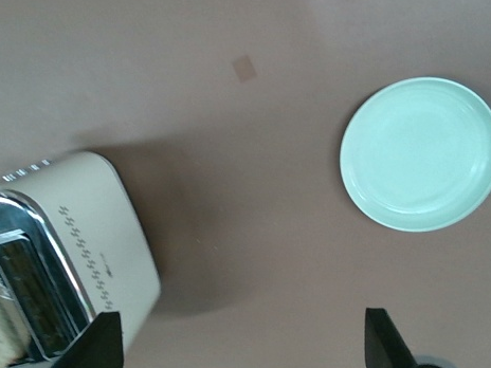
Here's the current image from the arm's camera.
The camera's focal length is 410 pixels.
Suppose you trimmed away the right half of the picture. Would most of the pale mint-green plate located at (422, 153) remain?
no

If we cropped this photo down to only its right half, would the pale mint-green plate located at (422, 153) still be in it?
yes

